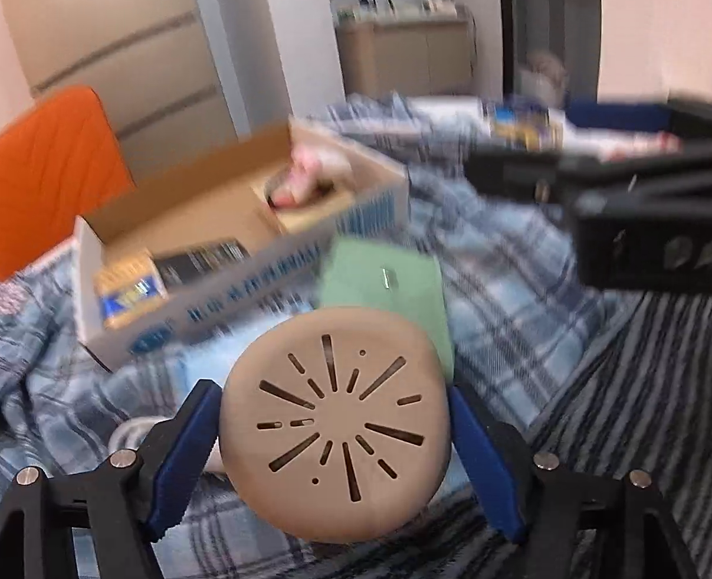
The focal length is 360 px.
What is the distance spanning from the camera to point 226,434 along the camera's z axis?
101mm

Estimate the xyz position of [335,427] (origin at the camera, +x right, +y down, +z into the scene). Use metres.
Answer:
(-0.006, 0.041, 0.103)

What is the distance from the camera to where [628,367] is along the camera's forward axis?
0.386 feet

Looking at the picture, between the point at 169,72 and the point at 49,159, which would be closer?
the point at 49,159

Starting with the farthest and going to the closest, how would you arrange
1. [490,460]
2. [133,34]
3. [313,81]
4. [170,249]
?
[313,81]
[133,34]
[170,249]
[490,460]

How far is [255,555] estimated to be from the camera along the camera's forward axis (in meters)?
0.118

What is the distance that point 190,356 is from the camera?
174mm

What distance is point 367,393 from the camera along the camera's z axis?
0.109 m

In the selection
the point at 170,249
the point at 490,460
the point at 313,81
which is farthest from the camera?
the point at 313,81

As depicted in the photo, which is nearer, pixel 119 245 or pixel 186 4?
pixel 119 245

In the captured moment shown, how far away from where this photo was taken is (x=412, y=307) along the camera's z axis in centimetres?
19.3

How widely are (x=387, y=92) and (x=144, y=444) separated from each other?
5.105 feet

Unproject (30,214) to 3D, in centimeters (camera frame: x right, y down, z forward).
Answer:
(-55.8, -13.2, 42.6)

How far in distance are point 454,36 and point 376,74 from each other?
1.776ft

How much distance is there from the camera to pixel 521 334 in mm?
187

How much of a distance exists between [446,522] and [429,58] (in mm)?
1715

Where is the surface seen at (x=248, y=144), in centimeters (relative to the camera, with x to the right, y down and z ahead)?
(-10.8, -14.8, 33.8)

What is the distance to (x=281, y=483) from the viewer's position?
0.302ft

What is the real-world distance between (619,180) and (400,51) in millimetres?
1537

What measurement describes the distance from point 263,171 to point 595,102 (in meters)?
0.310

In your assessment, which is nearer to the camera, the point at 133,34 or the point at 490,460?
the point at 490,460

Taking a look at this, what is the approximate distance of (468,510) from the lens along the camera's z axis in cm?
11.8

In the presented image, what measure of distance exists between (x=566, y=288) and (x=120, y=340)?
26.6 cm
